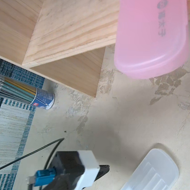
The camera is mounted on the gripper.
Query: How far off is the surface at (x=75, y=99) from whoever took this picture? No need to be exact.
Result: About 60 centimetres from the camera.
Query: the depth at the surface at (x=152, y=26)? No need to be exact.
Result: Roughly 13 centimetres from the viewpoint.
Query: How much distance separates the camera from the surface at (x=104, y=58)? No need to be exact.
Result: The surface at (x=104, y=58) sits about 55 centimetres away.
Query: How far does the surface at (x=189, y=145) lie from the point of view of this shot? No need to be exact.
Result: Its depth is about 27 centimetres.
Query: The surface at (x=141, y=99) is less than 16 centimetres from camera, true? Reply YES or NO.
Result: NO.
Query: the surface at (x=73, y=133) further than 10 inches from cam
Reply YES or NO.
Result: YES.
